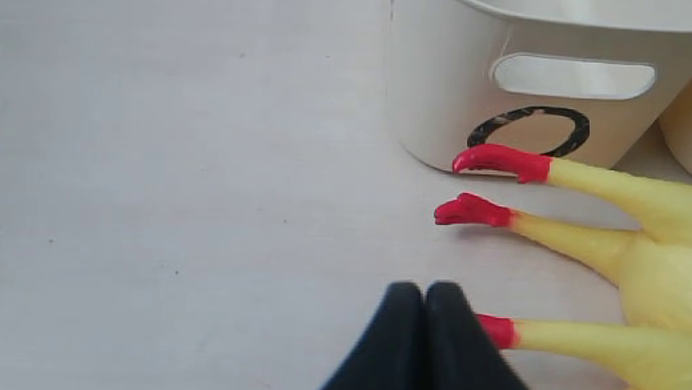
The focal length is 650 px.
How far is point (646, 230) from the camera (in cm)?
31.4
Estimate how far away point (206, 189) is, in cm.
36.7
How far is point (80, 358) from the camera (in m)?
0.306
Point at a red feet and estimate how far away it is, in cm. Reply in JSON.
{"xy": [531, 167], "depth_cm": 31.8}
